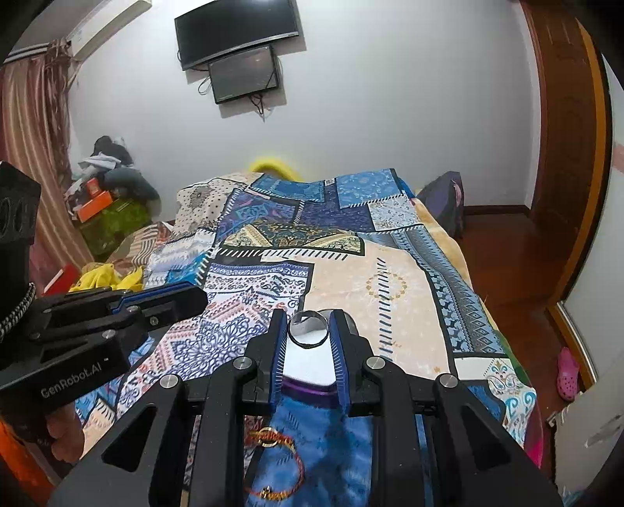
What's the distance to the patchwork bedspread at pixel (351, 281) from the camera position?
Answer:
0.320 meters
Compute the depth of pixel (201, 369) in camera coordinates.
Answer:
0.225 meters
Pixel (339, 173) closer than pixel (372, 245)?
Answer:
Nope
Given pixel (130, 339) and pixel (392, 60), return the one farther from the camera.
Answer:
Pixel (392, 60)
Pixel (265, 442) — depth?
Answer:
0.157 meters
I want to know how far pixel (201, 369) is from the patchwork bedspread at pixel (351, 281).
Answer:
0.218 meters
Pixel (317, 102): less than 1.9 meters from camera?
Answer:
Yep
